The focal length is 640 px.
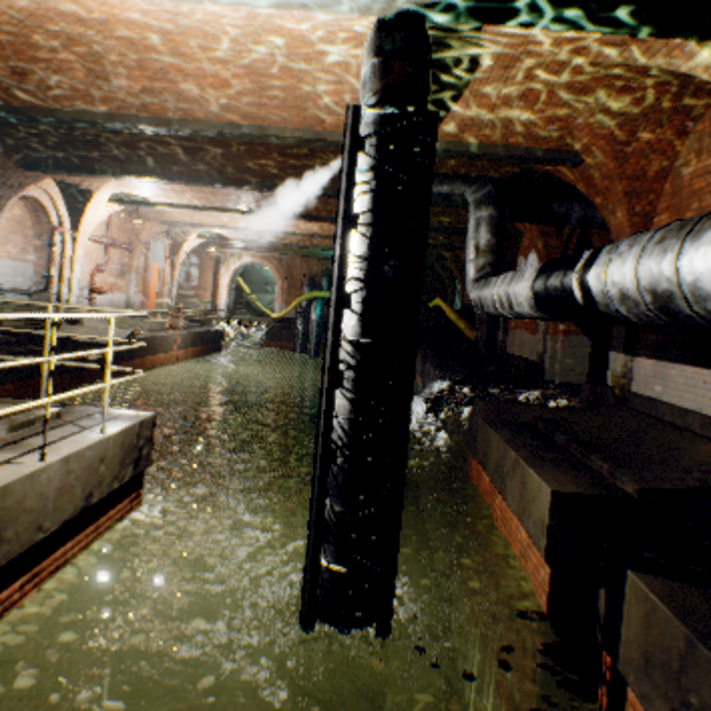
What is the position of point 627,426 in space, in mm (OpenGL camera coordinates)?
(3857, -976, -9208)

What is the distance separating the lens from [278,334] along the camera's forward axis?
125ft

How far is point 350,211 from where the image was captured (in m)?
5.40

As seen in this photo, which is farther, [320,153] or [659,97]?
[320,153]

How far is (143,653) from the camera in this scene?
1270cm

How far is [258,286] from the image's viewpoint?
1979 inches

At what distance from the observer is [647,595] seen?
416 centimetres

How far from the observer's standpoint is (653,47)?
651 centimetres

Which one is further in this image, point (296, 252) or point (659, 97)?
point (296, 252)

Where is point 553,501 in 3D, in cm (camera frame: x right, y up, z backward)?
(191, -138, -632)

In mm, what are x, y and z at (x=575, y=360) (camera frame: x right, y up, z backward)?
(4999, -62, -14671)

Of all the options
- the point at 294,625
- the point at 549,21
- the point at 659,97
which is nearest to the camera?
the point at 549,21

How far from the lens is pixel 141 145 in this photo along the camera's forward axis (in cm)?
1378

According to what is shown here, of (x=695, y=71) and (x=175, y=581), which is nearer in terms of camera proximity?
(x=695, y=71)

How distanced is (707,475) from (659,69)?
4.64 metres

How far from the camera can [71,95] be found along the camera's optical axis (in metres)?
9.84

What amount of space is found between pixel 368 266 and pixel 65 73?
665 cm

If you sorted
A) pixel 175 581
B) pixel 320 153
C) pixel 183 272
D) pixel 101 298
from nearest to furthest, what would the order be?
pixel 320 153 < pixel 175 581 < pixel 101 298 < pixel 183 272

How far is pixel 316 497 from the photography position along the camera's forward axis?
5.61 meters

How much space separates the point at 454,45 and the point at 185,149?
26.9 ft

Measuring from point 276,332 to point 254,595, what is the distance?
23.9m

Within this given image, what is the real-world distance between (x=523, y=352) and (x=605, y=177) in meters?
8.49

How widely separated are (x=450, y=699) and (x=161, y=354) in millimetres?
20855
